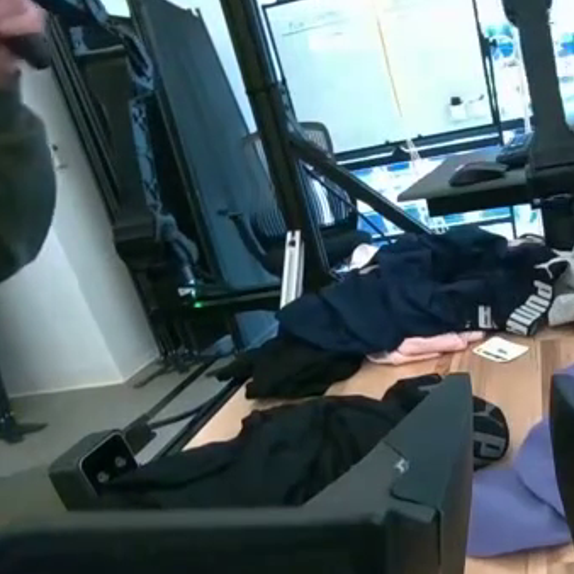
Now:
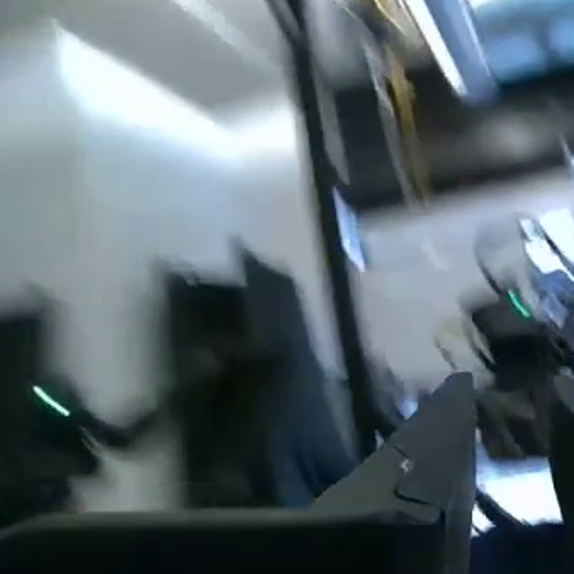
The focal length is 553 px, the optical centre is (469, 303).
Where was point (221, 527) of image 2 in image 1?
on the gripper
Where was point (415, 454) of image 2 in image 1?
on the gripper
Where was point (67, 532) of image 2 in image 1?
on the gripper
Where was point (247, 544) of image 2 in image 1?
on the gripper
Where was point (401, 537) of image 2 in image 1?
on the gripper
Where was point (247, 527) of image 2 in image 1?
on the gripper
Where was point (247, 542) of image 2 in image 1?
on the gripper
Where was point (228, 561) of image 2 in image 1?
on the gripper
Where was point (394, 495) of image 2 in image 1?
on the gripper
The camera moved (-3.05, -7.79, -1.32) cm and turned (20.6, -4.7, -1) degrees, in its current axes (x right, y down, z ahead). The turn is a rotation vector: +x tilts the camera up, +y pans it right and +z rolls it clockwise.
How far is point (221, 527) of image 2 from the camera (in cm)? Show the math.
In image 1: it moves with the camera, so can't triangulate
Depth by eye ~ 3.5 cm
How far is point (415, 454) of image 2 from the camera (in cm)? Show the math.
In image 1: it moves with the camera, so can't triangulate
Depth by eye ~ 7.1 cm
